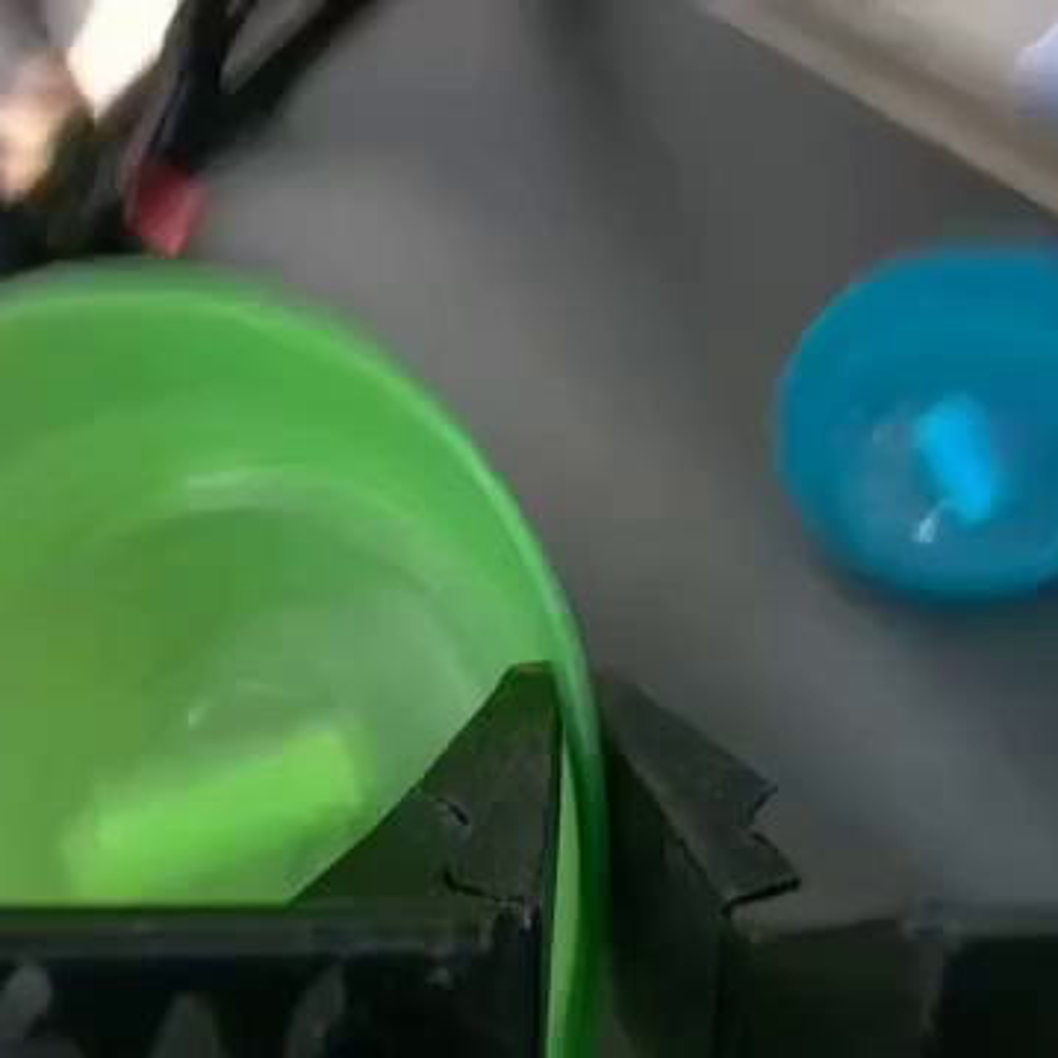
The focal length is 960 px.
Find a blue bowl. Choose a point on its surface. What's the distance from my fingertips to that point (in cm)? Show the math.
Where the fingertips would meet: pixel (568, 706), depth ≈ 11.0 cm
Blue bowl: pixel (991, 393), depth ≈ 34.6 cm
Forward = object depth - fingertip depth = 34.6 - 11.0 = 23.6 cm
Right of the fingertips ≈ 17.6 cm
Down from the fingertips ≈ -7.2 cm
Total distance = sqrt(forward^2 + right^2 + down^2) = sqrt(23.6^2 + 17.6^2 + (-7.2)^2) = 30.3 cm
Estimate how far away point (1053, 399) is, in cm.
33.6
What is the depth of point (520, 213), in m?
0.458
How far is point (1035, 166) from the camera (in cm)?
37.3
